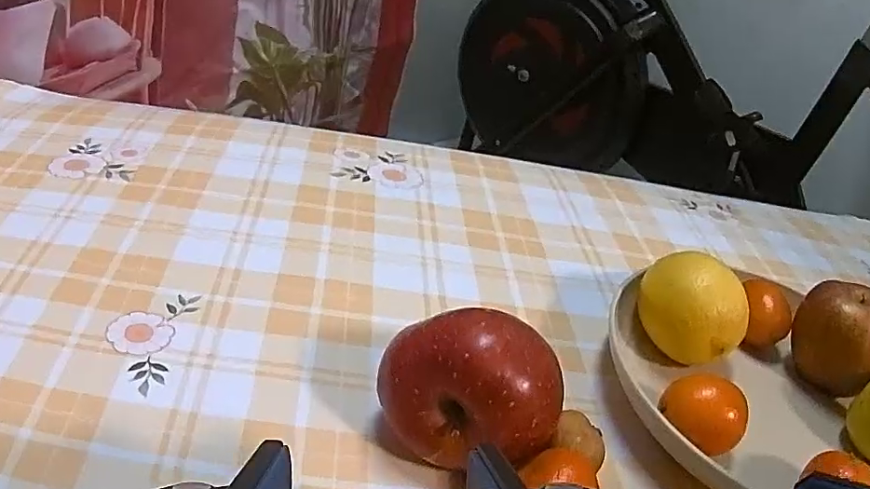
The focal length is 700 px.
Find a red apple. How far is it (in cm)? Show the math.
Position in the image: (474, 375)
Endpoints: (378, 394), (561, 381)
Apparent span = sqrt((561 - 378)^2 + (394 - 381)^2) = 183 px
Real span ≈ 6.5 cm
Distance = focal length * real span / apparent span = 700 * 6.5 / 183 = 24.9 cm
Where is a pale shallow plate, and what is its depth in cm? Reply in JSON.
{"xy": [795, 421], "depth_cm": 30.2}
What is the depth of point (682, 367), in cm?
32.6
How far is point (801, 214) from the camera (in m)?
0.559
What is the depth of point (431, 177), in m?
0.475
